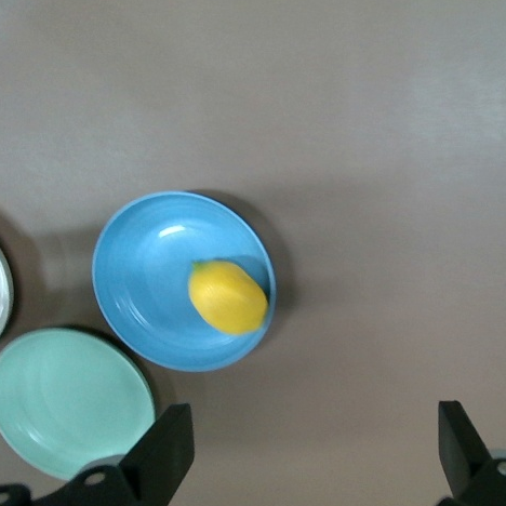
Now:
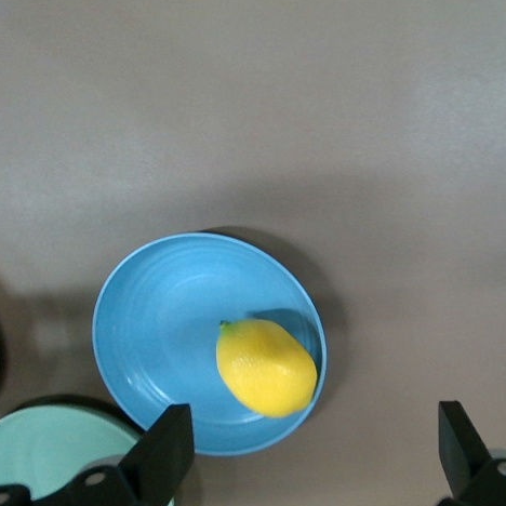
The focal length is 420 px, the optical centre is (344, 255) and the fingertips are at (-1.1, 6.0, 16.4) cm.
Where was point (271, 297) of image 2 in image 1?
[235, 246]
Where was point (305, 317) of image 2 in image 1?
[259, 261]
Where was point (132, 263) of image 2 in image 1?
[125, 215]
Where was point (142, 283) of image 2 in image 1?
[133, 232]
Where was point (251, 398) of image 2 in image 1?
[214, 316]
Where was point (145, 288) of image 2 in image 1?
[135, 236]
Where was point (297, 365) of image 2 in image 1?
[251, 295]
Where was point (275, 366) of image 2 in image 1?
[233, 295]
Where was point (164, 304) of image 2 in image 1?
[150, 249]
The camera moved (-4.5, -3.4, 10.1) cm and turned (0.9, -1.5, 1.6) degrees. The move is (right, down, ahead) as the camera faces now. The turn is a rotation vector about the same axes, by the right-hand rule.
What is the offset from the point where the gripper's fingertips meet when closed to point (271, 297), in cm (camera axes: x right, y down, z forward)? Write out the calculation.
Same point in image 1: (235, 246)
Lens distortion: small
Corrected for the turn = (235, 246) rotated by (-0.9, 1.5, -1.6) degrees = (247, 256)
Parallax in y = 256 − 297 = -41 px
Pixels from centre = 256 − 255 = 1 px
Depth = (focal length × move down − pixels from centre × move ahead) / parallax = (420 × (-3.4) − 1 × 10.1) / (-41) = (-1428 − 10.1) / (-41) = -1438.1 / (-41) = 35.1 cm
Right of the camera = (x − centre x) × depth / focal length = (271 − 344) × 35.1 / 420 = -6.1 cm
Down from the camera = (y − centre y) × depth / focal length = (297 − 255) × 35.1 / 420 = 3.5 cm
From the fingertips = (right, down, depth) − fingertips = (-6.1, 3.5, 35.1) − (-1.1, 6.0, 16.4) = (-5.0, -2.5, 18.7) cm
If I closed now, would that point be between the fingertips? no
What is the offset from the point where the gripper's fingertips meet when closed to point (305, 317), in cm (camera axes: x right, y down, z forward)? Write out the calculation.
Same point in image 1: (259, 261)
Lens distortion: small
Corrected for the turn = (259, 261) rotated by (-0.9, 1.5, -1.6) degrees = (271, 270)
Parallax in y = 270 − 317 = -47 px
Pixels from centre = 270 − 255 = 15 px
Depth = (focal length × move down − pixels from centre × move ahead) / parallax = (420 × (-3.4) − 15 × 10.1) / (-47) = (-1428 − 151.5) / (-47) = -1579.5 / (-47) = 33.6 cm
Right of the camera = (x − centre x) × depth / focal length = (305 − 344) × 33.6 / 420 = -3.1 cm
Down from the camera = (y − centre y) × depth / focal length = (317 − 255) × 33.6 / 420 = 5.0 cm
From the fingertips = (right, down, depth) − fingertips = (-3.1, 5.0, 33.6) − (-1.1, 6.0, 16.4) = (-2.0, -1.0, 17.2) cm
If I closed now, would that point be between the fingertips? no
